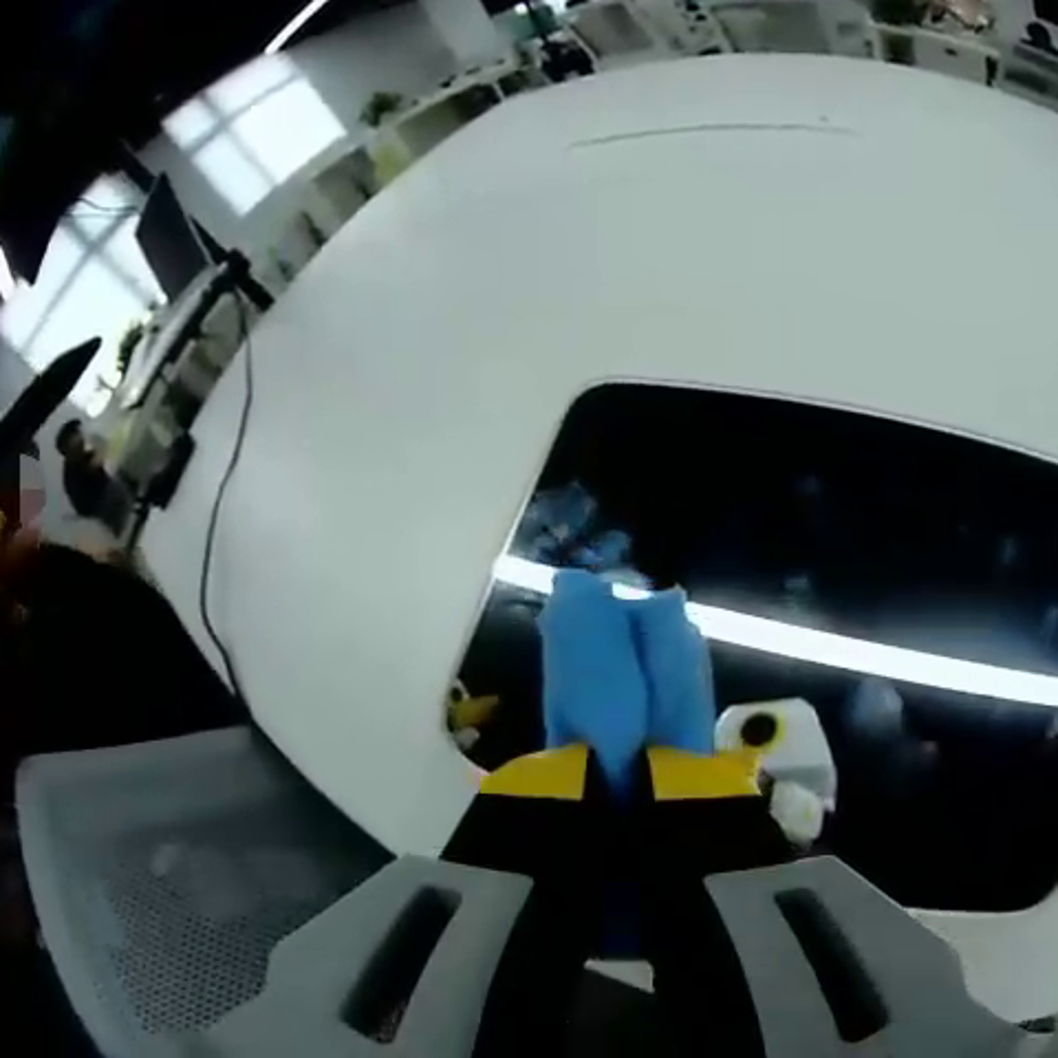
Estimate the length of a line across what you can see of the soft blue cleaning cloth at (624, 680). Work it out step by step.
True size ≈ 4.2 cm
Opposite edges: (544, 683), (708, 678)
Size in pixels = sqrt((708 - 544)^2 + (683 - 678)^2) = 164 px
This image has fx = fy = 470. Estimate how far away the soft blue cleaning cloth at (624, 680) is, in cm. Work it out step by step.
Distance = focal length * true size / size in pixels = 470 * 4.2 / 164 = 12.0 cm
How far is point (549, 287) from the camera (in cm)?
24.4
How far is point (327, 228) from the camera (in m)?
3.257
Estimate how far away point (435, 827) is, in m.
0.140
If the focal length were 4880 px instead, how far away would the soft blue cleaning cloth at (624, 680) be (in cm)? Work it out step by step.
Distance = focal length * true size / size in pixels = 4880 * 4.2 / 164 = 125.0 cm
